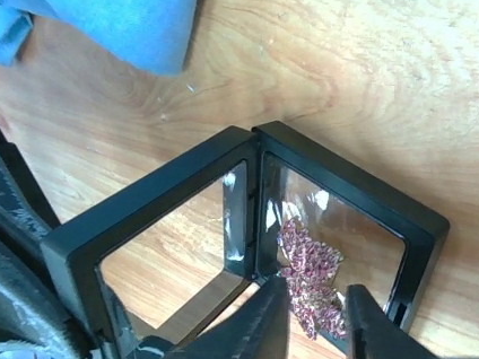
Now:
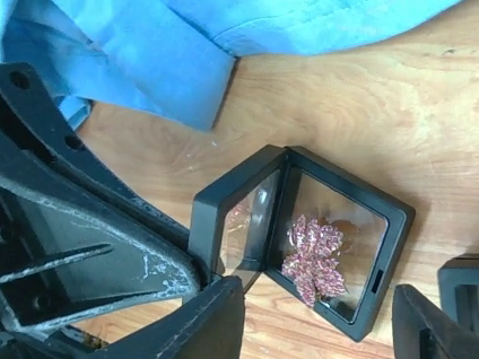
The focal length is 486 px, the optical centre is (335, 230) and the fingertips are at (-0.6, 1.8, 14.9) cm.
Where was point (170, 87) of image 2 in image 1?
[105, 13]
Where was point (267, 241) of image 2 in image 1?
[250, 242]
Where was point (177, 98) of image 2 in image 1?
[118, 31]
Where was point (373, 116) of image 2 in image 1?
[428, 78]
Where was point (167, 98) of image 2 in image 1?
[104, 31]
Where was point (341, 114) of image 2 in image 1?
[375, 67]
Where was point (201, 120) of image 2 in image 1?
[162, 61]
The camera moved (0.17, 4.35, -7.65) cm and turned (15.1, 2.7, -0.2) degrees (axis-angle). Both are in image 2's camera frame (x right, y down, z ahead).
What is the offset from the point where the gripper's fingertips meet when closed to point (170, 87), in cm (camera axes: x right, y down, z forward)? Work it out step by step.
Same point in image 1: (105, 13)
Lens distortion: small
With the camera's turn undone = (105, 13) rotated by (-15.1, -2.7, 0.2) degrees = (96, 150)
Parallax in x = 96 − 170 = -74 px
Pixels from centre = 96 − 335 = -239 px
Depth = (focal length × move right − pixels from centre × move ahead) ÷ parallax = (486 × 0.17 − (-239) × (-7.65)) ÷ (-74) = (82.62 − 1828.35) ÷ (-74) = -1745.73 ÷ (-74) = 23.6 cm
Right of the camera = (x − centre x) × depth ÷ focal length = (170 − 335) × 23.6 ÷ 486 = -8.0 cm
Down from the camera = (y − centre y) × depth ÷ focal length = (87 − 230) × 23.6 ÷ 486 = -6.9 cm
Offset = (right, down, depth) − fingertips = (-8.0, -6.9, 23.6) − (-0.6, 1.8, 14.9) = (-7.4, -8.7, 8.7) cm
Is that point where the fingertips would close? no
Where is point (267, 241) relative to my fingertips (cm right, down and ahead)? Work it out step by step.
Same point in image 1: (250, 242)
Lens distortion: small
With the camera's turn undone = (250, 242) rotated by (-15.1, -2.7, 0.2) degrees = (222, 375)
Parallax in y = 375 − 241 = 134 px
Pixels from centre = 375 − 230 = 145 px
Depth = (focal length × move down − pixels from centre × move ahead) ÷ parallax = (486 × 4.35 − 145 × (-7.65)) ÷ 134 = (2114.1 − (-1109.25)) ÷ 134 = 3223.35 ÷ 134 = 24.1 cm
Right of the camera = (x − centre x) × depth ÷ focal length = (267 − 335) × 24.1 ÷ 486 = -3.4 cm
Down from the camera = (y − centre y) × depth ÷ focal length = (241 − 230) × 24.1 ÷ 486 = 0.5 cm
Offset = (right, down, depth) − fingertips = (-3.4, 0.5, 24.1) − (-0.6, 1.8, 14.9) = (-2.8, -1.3, 9.2) cm
Is that point where the fingertips would close? no
